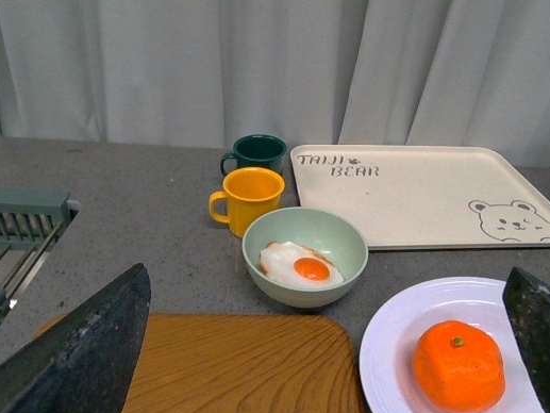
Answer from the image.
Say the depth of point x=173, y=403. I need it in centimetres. 34.9
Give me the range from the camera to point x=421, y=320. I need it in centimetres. 41.7
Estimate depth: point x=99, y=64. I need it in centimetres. 69.1
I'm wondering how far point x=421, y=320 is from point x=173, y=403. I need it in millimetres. 243
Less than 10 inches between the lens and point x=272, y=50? No
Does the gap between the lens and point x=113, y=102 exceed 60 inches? No
